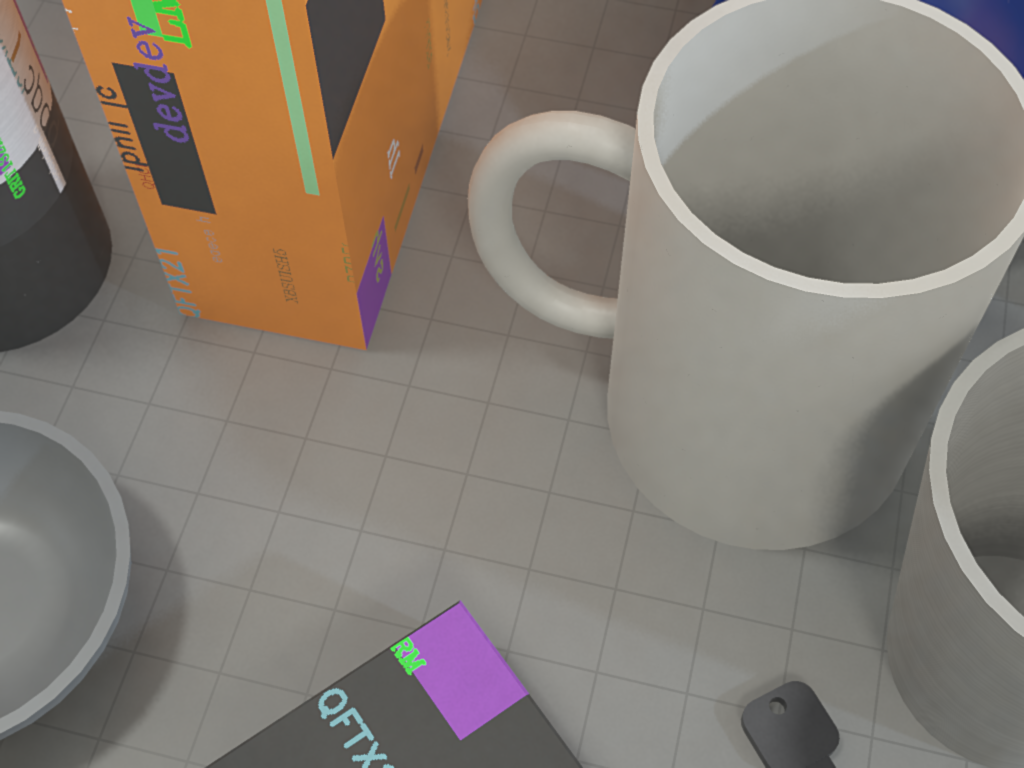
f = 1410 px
what is distance of the mug at (806, 189) to the camera
In centimeters, please.
33.7 cm

what is distance of the spot at (993, 653) to the camera
In centimeters, please.
25.4 cm

what is distance of the spot at (135, 35) to the camera
In centimeters, please.
28.2 cm

what is distance of the spot at (426, 689) to the camera
In centimeters, please.
29.5 cm

what is distance of the spot at (322, 348) to the camera
In centimeters, please.
37.0 cm

